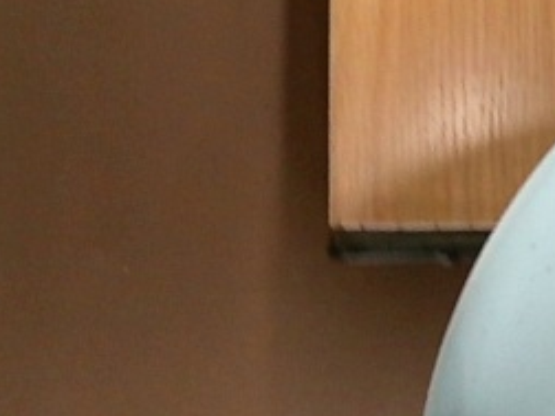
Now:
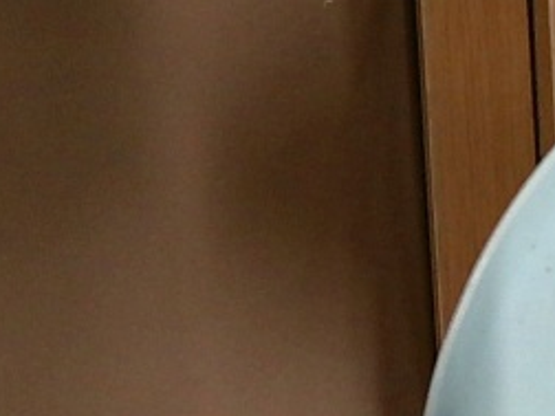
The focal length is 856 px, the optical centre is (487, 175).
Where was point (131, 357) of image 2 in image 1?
[92, 20]
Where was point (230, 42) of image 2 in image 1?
out of view
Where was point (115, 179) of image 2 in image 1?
out of view
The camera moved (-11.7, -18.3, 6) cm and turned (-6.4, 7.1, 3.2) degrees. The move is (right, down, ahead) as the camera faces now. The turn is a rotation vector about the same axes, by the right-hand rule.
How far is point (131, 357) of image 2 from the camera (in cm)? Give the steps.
Same point in image 1: (92, 20)
Lens distortion: small
Corrected for the turn = (92, 20) rotated by (6.4, -7.1, -3.2) degrees = (-70, -68)
Parallax in y = -68 − 357 = -425 px
Pixels from centre = -68 − 175 = -243 px
Depth = (focal length × move down − pixels from centre × move ahead) / parallax = (856 × (-18.3) − (-243) × 6) / (-425) = (-15664.8 − (-1458)) / (-425) = -14206.8 / (-425) = 33.4 cm
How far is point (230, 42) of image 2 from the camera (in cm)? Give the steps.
Same point in image 1: out of view, so can't triangulate
Depth by eye ≈ 33.4 cm
